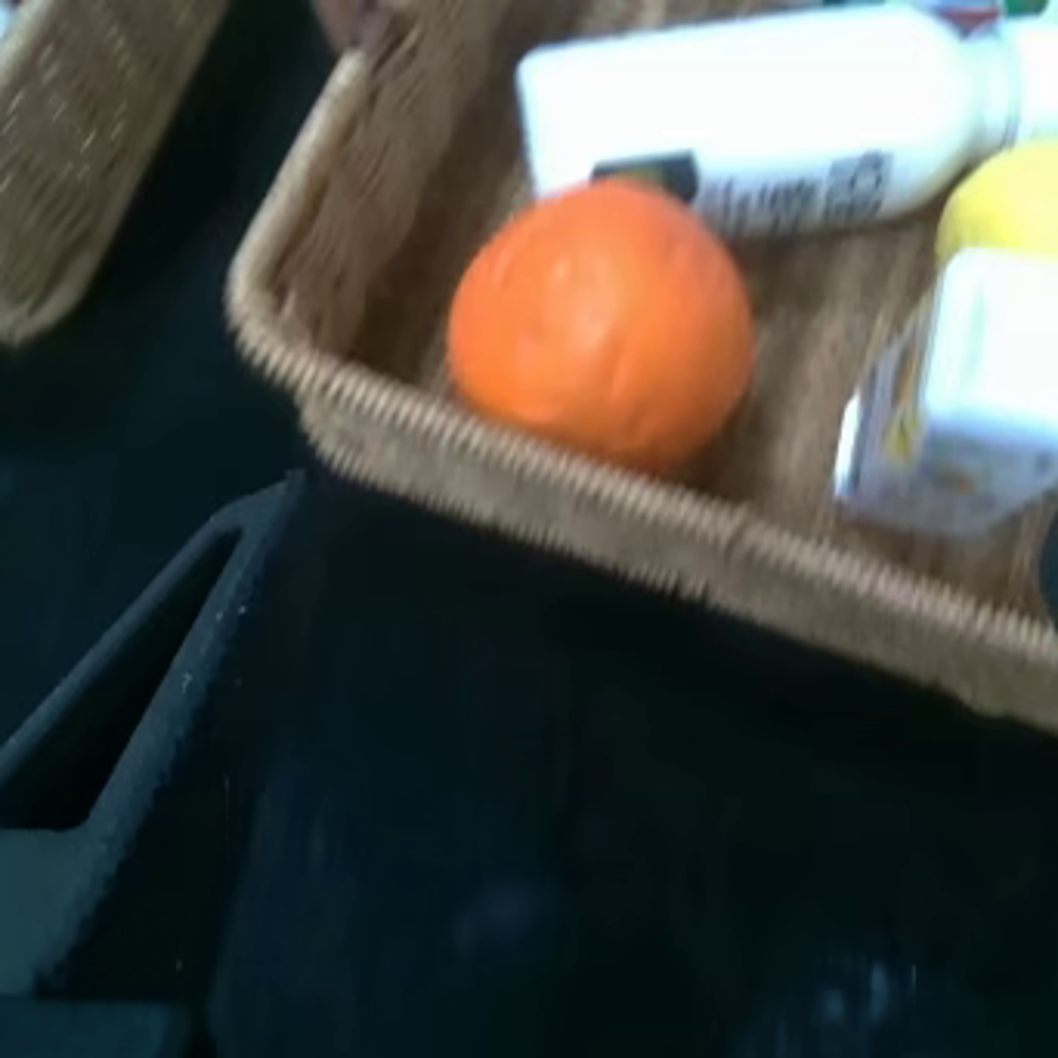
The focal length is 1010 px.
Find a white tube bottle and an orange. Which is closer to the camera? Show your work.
White tube bottle: pixel (802, 119), depth ~ 26.2 cm
Orange: pixel (601, 344), depth ~ 22.5 cm
Comparison: 22.5 < 26.2
Answer: orange
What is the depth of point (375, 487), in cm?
29.5
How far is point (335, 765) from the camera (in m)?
0.28
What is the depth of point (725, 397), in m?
0.25
